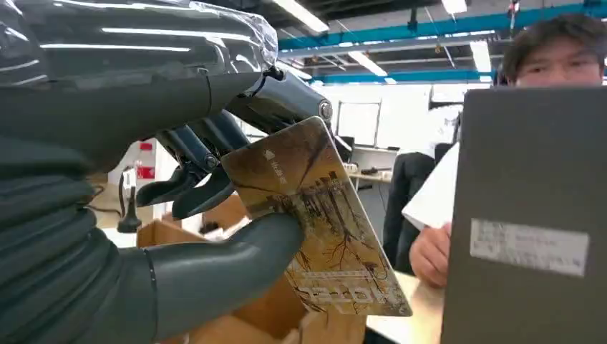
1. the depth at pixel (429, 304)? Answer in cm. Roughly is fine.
41
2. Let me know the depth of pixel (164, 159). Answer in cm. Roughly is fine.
54
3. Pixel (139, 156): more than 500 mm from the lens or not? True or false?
true
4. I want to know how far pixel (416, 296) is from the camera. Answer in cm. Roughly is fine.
43
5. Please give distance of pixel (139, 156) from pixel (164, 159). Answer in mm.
329
